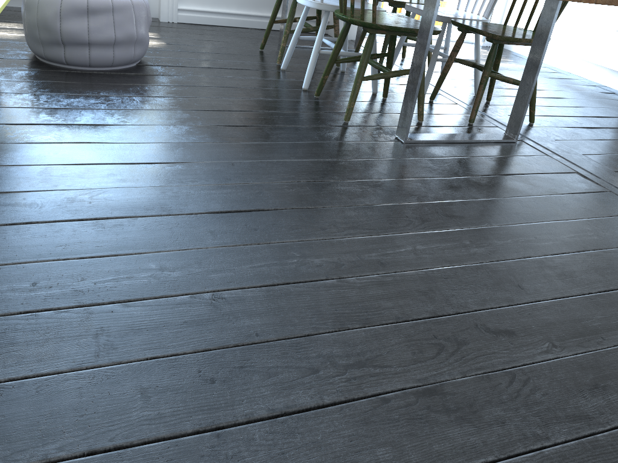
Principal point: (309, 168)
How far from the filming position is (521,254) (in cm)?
154

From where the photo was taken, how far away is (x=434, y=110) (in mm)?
2785

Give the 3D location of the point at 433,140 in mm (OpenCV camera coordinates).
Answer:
(538, -119, 2304)

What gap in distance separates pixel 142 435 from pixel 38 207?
787 mm

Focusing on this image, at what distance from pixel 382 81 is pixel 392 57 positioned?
0.50m

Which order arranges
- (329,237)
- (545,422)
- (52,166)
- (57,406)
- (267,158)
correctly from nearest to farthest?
(57,406) < (545,422) < (329,237) < (52,166) < (267,158)

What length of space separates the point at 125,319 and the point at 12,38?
2.44 metres

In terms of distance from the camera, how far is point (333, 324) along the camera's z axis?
1.15 m

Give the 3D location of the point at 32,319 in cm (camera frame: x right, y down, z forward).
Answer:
(-54, 30, 104)

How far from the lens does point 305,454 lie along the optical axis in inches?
33.7

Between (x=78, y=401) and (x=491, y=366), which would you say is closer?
(x=78, y=401)

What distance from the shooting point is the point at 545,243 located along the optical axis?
1.62m

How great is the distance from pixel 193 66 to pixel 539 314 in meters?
2.21

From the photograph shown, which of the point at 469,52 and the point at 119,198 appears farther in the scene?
the point at 469,52

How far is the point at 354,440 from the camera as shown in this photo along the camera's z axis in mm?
891

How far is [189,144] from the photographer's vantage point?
1.93 m

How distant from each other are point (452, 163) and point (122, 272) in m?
1.37

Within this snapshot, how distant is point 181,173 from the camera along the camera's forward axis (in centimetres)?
170

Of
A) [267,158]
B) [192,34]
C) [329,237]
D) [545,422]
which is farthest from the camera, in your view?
[192,34]

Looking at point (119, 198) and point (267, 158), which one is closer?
point (119, 198)

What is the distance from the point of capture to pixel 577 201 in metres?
1.95

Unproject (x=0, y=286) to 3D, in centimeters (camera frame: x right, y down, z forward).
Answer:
(-65, 25, 111)

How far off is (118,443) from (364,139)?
160 cm
